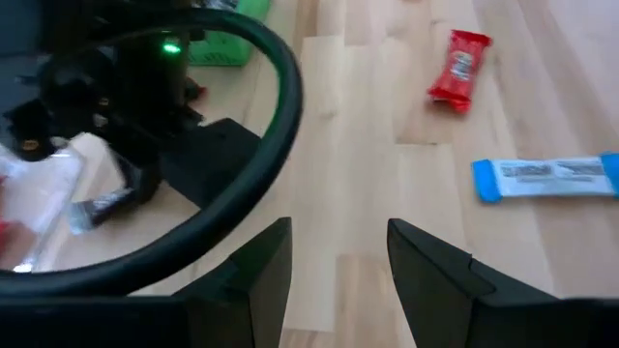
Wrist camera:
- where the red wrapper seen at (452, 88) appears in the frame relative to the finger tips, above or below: above
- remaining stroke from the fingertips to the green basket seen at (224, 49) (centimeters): 23.0
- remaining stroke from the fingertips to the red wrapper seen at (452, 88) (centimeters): 17.3
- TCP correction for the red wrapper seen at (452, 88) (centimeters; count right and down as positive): (10.6, -3.6)
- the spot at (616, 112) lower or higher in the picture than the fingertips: higher
